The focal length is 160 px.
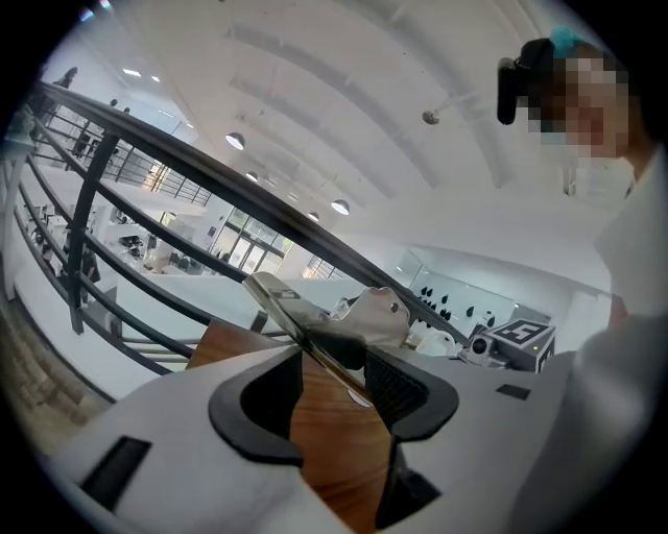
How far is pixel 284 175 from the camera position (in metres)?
5.713

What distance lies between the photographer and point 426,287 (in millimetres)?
4331

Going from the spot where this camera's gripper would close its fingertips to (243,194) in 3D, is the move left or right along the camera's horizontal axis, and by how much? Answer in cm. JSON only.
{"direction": "left", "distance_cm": 23.3}

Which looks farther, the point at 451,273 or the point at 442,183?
the point at 451,273

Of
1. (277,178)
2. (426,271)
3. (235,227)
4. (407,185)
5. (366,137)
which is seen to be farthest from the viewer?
(235,227)

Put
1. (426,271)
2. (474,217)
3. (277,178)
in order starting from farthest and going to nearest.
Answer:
(277,178)
(426,271)
(474,217)

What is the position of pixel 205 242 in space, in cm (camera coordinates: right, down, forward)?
(-585.4, -114.9, 599.4)

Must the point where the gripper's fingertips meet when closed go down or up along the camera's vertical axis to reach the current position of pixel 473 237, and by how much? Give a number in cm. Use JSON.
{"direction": "up", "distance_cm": 54.3}

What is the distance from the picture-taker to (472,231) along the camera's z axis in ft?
6.793

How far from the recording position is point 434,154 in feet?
7.697

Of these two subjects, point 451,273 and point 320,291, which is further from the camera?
point 451,273

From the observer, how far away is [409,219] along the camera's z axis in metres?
3.510

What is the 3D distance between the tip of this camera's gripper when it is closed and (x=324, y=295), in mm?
2198

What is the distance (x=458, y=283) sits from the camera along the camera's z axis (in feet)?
11.765

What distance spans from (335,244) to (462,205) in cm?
327.2

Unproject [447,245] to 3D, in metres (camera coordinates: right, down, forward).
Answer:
(2.005, -0.389, 2.419)

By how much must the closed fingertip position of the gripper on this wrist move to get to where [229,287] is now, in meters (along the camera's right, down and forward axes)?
(-1.310, 0.194, 1.644)

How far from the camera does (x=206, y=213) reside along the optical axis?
5.755 meters

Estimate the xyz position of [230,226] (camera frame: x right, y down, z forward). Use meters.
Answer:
(-4.856, -1.922, 6.530)

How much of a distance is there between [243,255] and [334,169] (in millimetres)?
5683

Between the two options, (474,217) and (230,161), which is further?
(230,161)

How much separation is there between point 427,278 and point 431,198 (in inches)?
95.30

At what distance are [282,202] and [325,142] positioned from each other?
173.42 inches

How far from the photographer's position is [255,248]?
719.9 cm

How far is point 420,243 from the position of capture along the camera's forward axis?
299.1cm

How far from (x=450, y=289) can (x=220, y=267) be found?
4.855 meters

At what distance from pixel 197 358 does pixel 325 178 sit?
5776mm
